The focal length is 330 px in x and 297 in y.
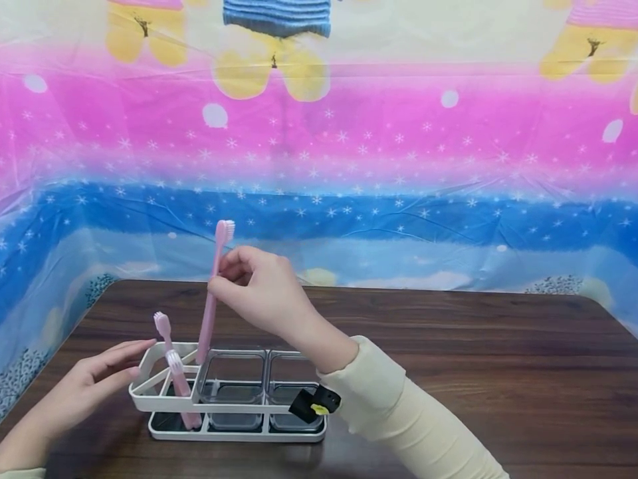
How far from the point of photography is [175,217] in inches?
23.46

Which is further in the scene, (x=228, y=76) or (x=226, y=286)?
(x=228, y=76)

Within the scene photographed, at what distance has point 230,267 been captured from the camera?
1.113 feet

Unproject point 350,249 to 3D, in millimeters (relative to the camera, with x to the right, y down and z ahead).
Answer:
(61, 21, 653)

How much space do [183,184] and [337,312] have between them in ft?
1.217

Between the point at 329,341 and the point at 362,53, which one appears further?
the point at 362,53

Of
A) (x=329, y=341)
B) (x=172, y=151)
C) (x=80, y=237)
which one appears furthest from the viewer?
(x=80, y=237)

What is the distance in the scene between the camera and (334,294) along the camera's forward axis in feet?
2.201

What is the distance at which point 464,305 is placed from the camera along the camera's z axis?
0.681m

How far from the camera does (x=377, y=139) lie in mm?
555

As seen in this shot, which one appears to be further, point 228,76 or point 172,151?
point 172,151

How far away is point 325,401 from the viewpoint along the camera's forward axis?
294mm

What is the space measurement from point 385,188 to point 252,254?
0.357 m

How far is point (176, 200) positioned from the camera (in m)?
0.579

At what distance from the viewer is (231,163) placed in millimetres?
547

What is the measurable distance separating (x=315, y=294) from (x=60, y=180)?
50.1 cm

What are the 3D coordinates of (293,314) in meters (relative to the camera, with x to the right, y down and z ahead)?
(-0.023, 0.073, 0.289)

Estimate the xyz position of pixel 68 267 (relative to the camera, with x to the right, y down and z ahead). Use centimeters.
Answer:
(-45.7, 5.8, 58.0)

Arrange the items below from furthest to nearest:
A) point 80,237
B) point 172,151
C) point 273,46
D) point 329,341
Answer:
point 80,237, point 172,151, point 273,46, point 329,341

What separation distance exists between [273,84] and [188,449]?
0.556 meters

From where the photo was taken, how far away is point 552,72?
524 mm

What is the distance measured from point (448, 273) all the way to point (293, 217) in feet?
1.127

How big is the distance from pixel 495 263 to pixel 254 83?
576 mm
